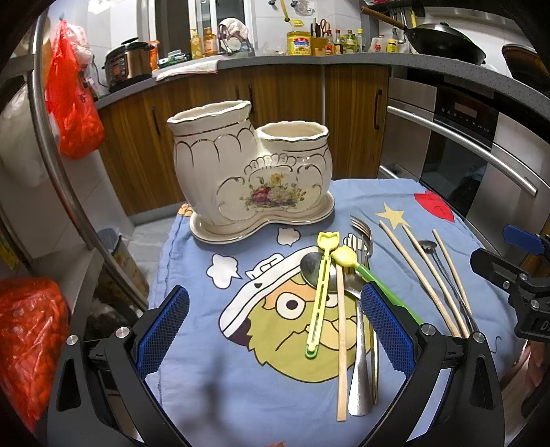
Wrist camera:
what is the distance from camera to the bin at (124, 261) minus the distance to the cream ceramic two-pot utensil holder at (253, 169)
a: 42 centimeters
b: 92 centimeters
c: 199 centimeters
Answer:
a
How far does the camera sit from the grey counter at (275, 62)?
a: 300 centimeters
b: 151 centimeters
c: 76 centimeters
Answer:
c
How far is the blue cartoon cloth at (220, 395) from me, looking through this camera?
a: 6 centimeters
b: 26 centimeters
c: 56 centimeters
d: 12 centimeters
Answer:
d
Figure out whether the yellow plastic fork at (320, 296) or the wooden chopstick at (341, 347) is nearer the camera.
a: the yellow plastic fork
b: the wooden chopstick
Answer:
b
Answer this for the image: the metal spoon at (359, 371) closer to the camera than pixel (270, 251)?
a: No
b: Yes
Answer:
b
